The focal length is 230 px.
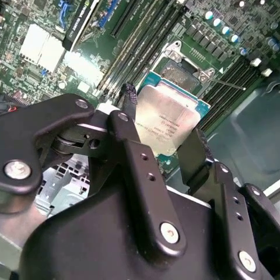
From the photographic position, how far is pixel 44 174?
1.146 feet

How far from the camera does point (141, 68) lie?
0.29m

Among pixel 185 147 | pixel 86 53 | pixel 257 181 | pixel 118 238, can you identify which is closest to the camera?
pixel 118 238

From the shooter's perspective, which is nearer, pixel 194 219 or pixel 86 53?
pixel 194 219

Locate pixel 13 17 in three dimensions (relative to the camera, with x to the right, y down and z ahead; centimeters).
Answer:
(-14.9, -14.5, 27.0)

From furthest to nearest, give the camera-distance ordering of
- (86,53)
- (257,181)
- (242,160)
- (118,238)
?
(86,53)
(242,160)
(257,181)
(118,238)

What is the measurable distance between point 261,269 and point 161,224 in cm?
3.4

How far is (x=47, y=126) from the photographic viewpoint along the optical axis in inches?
3.36

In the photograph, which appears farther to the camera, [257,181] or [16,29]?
[16,29]

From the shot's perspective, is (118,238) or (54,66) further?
(54,66)

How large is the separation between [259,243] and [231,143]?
0.21 metres

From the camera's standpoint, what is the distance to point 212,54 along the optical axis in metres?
0.28

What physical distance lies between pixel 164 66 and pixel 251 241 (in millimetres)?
249

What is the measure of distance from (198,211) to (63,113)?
0.221 feet

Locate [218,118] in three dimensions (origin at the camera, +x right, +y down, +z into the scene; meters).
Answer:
(0.112, -0.030, 0.328)

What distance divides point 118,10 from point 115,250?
0.883 ft

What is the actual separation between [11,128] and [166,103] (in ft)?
0.30

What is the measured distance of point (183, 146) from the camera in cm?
15.9

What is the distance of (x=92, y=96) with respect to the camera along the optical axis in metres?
0.32

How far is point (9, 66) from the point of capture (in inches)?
11.88

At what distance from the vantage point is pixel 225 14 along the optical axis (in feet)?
0.85

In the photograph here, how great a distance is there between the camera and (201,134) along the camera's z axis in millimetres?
154

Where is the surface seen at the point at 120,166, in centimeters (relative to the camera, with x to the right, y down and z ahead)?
(-0.7, 1.0, 9.0)
